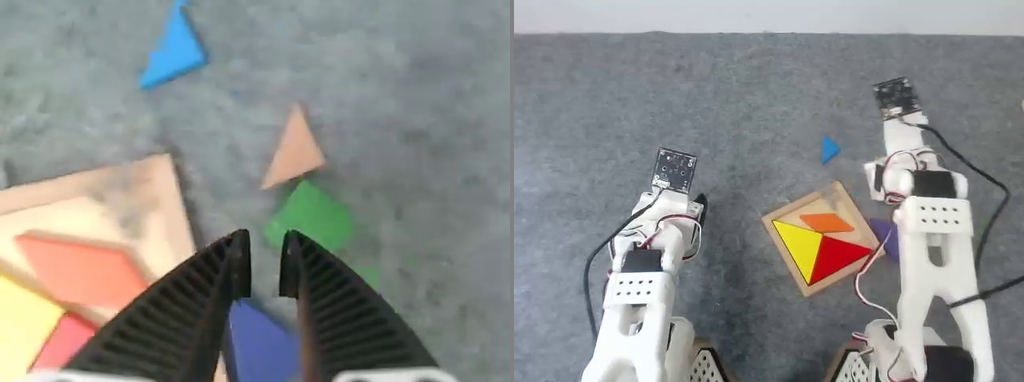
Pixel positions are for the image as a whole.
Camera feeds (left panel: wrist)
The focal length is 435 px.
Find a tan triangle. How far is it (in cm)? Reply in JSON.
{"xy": [293, 150], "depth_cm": 22.3}
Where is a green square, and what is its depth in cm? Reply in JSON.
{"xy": [312, 216], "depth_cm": 22.1}
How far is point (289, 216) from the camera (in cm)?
22.0
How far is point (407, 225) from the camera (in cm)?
24.1
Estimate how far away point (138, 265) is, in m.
0.214
